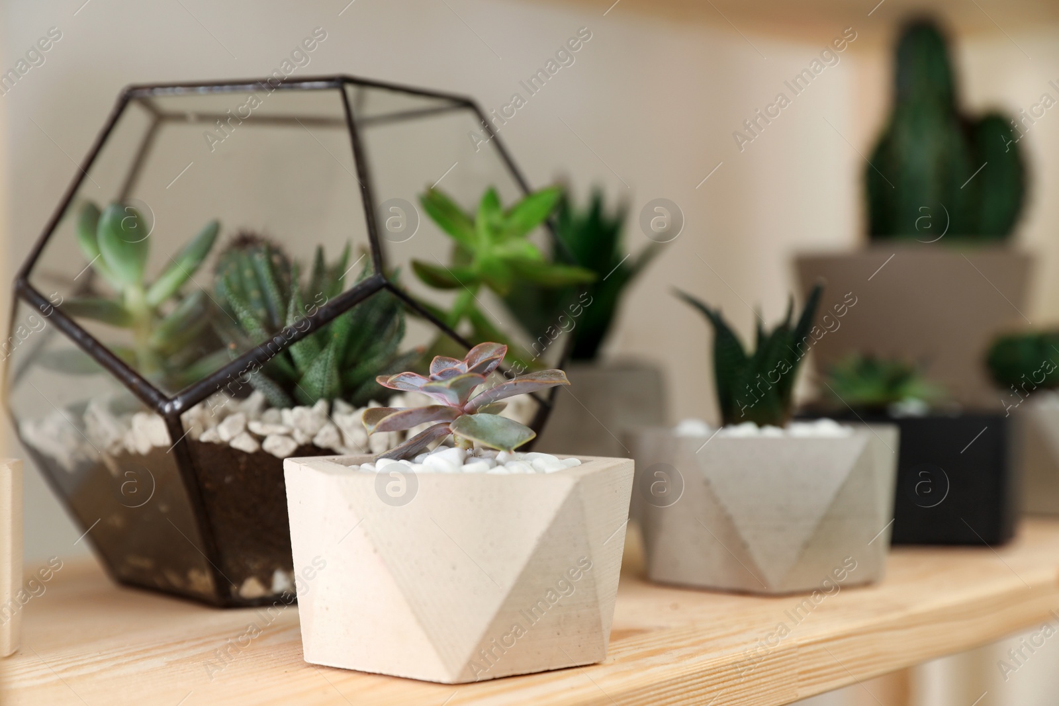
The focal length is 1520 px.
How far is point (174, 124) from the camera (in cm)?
51.8
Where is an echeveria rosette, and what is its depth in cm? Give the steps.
Pixel: (459, 403)
Edge pixels: (363, 420), (569, 382)
Size in pixels = √((569 - 363)² + (420 - 382)²) = 209 px
Physical size ≈ 5.9 cm
Depth = focal length × physical size / size in pixels = 1520 × 5.9 / 209 = 42.9 cm
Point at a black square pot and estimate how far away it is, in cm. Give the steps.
Pixel: (949, 476)
Edge pixels: (807, 411), (1014, 529)
Size in pixels = √((1014 - 807)² + (529 - 411)²) = 238 px
Physical size ≈ 9.1 cm
Depth = focal length × physical size / size in pixels = 1520 × 9.1 / 238 = 58.1 cm
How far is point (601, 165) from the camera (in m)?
0.747
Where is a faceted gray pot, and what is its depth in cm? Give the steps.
Pixel: (765, 508)
Edge pixels: (633, 510), (892, 508)
Size in pixels = √((892 - 633)² + (510 - 508)²) = 259 px
Physical size ≈ 8.5 cm
Depth = focal length × physical size / size in pixels = 1520 × 8.5 / 259 = 49.9 cm
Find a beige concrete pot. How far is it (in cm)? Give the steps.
Pixel: (457, 568)
Edge pixels: (298, 568), (619, 568)
Size in pixels = 619 - 298 = 321 px
Physical size ≈ 8.5 cm
Depth = focal length × physical size / size in pixels = 1520 × 8.5 / 321 = 40.2 cm
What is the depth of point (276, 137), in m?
0.516
